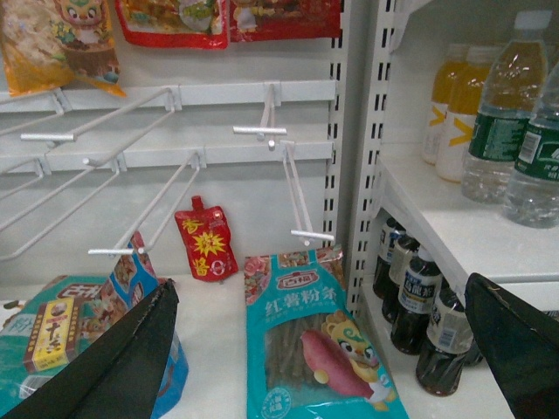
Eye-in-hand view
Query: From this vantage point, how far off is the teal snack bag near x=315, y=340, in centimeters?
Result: 50.5cm or so.
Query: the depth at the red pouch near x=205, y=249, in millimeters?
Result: It's roughly 673mm from the lens.
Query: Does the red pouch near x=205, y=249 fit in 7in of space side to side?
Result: Yes.
